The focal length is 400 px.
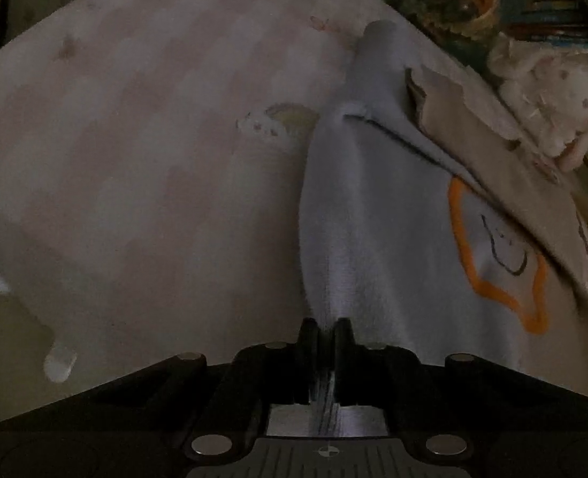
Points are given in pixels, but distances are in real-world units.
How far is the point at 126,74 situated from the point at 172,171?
0.075 m

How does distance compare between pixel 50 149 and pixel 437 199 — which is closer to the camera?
pixel 50 149

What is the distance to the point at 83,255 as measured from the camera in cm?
15.6

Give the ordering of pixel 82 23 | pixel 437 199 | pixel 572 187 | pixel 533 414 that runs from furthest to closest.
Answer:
pixel 572 187
pixel 437 199
pixel 82 23
pixel 533 414

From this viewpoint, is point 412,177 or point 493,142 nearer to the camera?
point 412,177

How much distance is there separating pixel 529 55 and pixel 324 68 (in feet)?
1.423

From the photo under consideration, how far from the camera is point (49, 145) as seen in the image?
6.59 inches

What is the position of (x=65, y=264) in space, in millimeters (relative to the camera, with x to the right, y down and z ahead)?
(-97, 11, 149)

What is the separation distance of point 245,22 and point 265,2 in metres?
0.057

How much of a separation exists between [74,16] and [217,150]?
14.5cm

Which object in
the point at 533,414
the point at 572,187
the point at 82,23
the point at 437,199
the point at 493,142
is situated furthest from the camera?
the point at 572,187

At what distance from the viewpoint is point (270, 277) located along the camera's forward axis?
0.198m

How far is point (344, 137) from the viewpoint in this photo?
0.252 meters

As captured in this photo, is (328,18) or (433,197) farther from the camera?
(328,18)

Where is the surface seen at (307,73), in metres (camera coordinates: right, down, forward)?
(0.009, -0.133, 0.304)

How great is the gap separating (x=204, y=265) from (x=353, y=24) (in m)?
0.355

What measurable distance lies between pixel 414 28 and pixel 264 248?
484mm

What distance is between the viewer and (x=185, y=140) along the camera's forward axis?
8.32 inches

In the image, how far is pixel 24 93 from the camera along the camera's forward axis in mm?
169

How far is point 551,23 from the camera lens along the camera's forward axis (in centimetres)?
53.6

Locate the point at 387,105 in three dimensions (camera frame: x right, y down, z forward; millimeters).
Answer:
(74, -108, 303)

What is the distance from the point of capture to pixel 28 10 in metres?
0.306

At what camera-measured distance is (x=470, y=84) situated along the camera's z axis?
522mm
